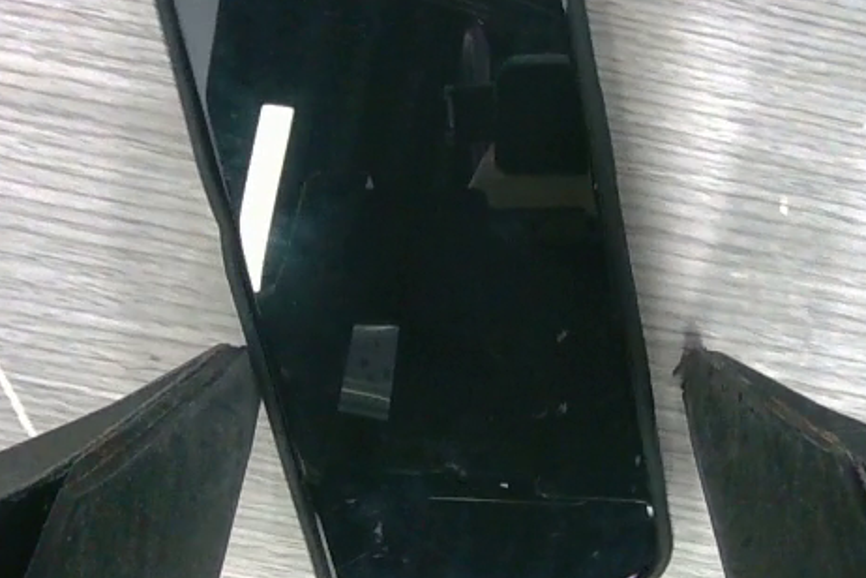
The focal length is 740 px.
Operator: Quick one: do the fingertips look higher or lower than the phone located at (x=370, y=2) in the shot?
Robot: lower
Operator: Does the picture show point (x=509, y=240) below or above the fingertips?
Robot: above
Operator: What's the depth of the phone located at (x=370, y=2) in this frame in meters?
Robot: 0.135
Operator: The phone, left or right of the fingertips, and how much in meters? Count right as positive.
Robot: -0.018
